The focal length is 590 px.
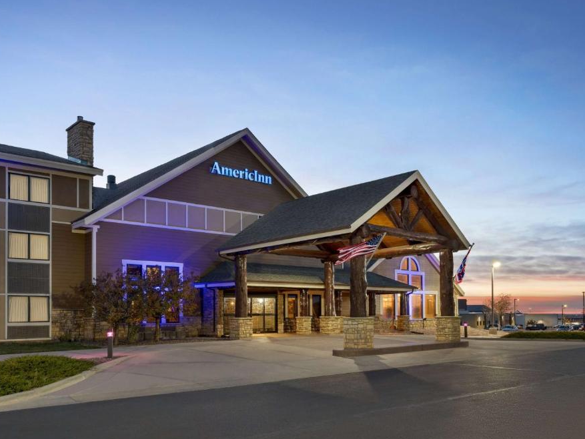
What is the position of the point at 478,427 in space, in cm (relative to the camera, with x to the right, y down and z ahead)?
(287, 321, 917)

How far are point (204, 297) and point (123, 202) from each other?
6877mm

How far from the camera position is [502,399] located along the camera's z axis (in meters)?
11.7

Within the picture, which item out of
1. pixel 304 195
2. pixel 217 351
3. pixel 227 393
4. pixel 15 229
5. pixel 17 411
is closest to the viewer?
pixel 17 411

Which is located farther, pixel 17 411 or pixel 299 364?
pixel 299 364

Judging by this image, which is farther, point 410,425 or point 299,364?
point 299,364

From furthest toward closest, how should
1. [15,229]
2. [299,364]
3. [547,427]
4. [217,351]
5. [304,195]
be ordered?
[304,195]
[15,229]
[217,351]
[299,364]
[547,427]

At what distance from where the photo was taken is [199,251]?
32368mm

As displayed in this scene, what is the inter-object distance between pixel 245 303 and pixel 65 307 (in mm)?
8707

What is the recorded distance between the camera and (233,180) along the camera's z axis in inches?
1354

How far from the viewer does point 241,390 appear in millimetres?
13530

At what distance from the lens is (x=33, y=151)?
104 ft

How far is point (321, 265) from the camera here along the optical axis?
3823 centimetres

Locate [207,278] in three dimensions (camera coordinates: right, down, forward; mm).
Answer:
(-4522, 3152, 31375)

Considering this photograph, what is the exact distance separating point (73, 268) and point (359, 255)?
590 inches

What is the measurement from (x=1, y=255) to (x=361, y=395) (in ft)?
67.5

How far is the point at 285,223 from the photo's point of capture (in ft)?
88.5

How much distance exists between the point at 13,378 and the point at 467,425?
392 inches

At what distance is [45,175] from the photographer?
93.1ft

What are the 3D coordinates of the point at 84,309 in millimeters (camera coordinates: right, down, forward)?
(-10108, 4359, 28423)

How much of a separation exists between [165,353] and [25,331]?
383 inches

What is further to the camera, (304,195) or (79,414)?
(304,195)

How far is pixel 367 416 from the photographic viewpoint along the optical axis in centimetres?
1014
